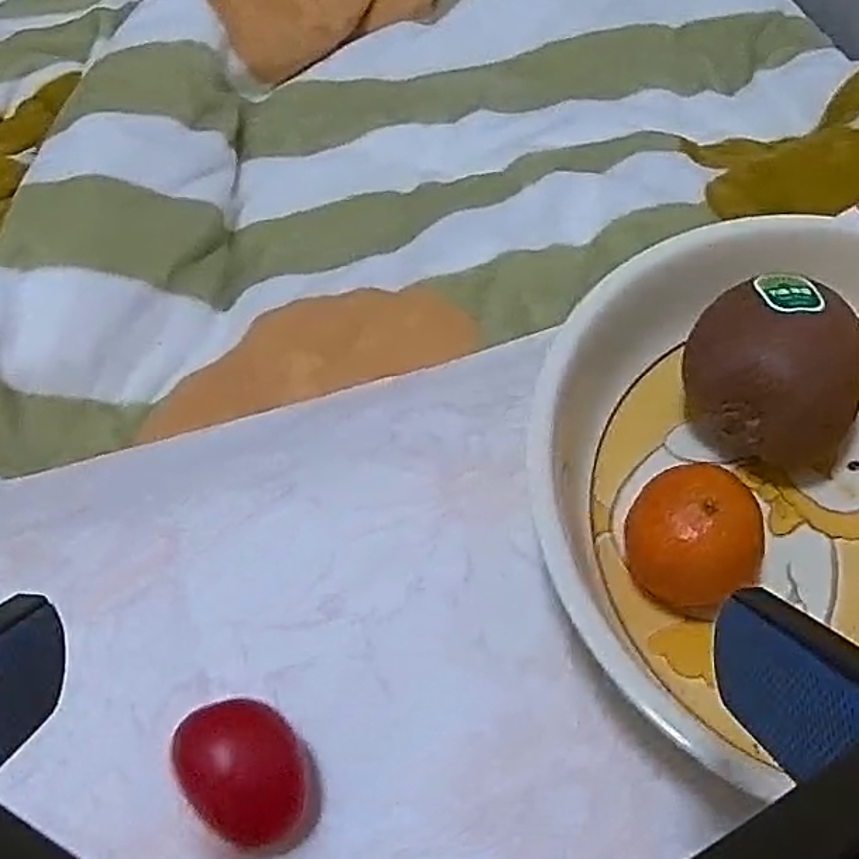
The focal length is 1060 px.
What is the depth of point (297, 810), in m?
0.22
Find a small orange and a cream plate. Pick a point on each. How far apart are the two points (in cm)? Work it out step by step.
Small orange: pixel (692, 525), depth: about 24.5 cm
Cream plate: pixel (849, 531), depth: about 27.3 cm
Difference across the image: about 5.6 cm
Depth difference = 27.3 - 24.5 = 2.8 cm
Total distance = sqrt(difference across the image^2 + depth difference^2) = sqrt(5.6^2 + 2.8^2) = 6.3 cm
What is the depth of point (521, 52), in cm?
76.3
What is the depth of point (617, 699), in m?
0.25
